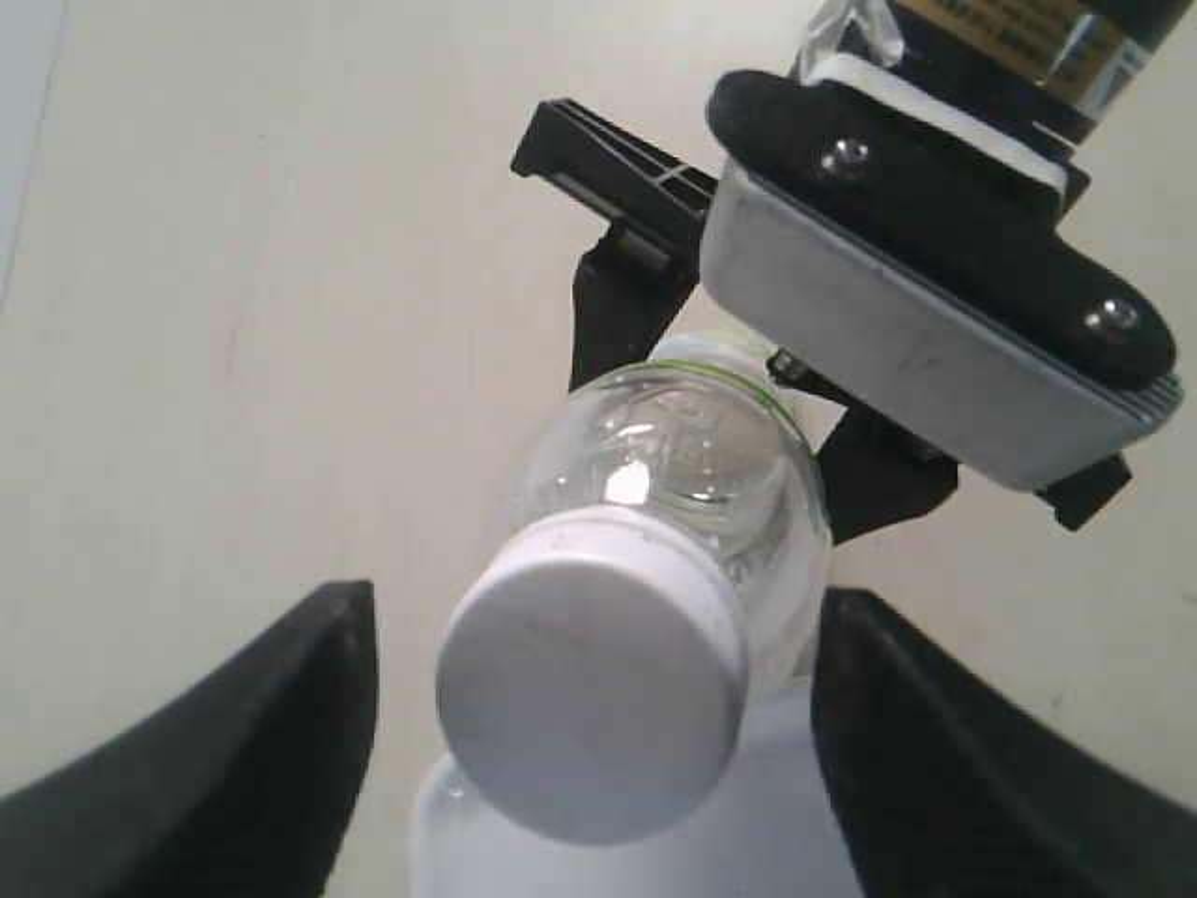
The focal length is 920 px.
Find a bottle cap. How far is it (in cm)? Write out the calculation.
Position in the image: (591, 668)
Edges: (543, 833), (648, 517)
Size in the image = √((648 − 543)² + (833 − 517)²) = 333 px
Physical size ≈ 4.2 cm
Distance = focal length × physical size / size in the image = 920 × 4.2 / 333 = 11.6 cm
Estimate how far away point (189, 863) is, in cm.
6.8
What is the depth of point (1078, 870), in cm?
6.2
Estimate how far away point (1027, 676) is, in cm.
29.2
